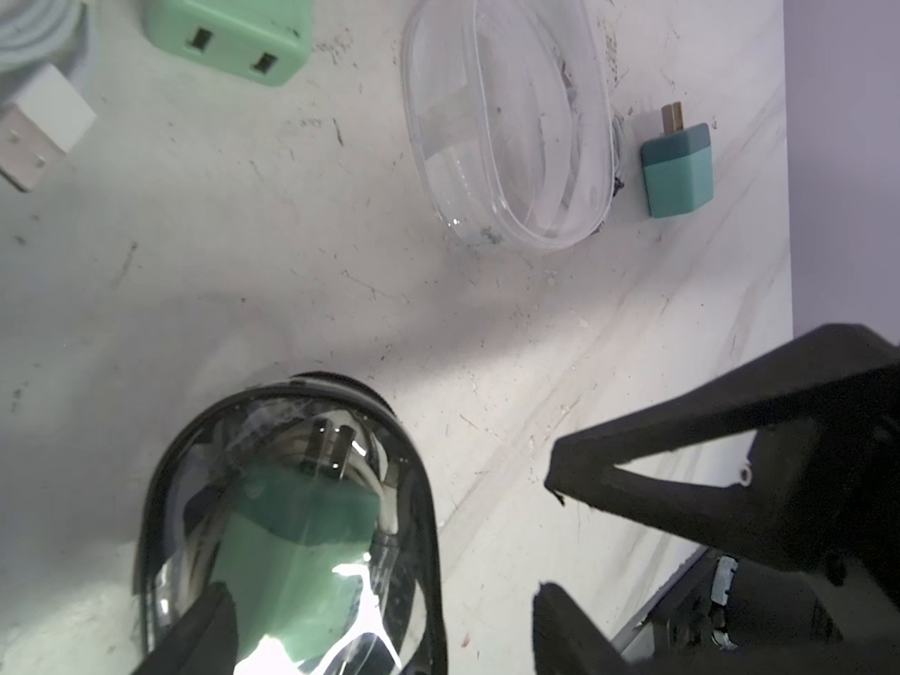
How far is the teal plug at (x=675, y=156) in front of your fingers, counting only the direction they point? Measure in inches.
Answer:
9.3 in.
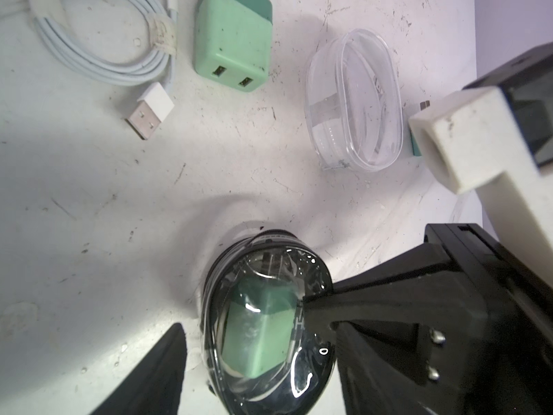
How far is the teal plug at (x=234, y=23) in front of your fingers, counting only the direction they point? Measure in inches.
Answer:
3.6 in.
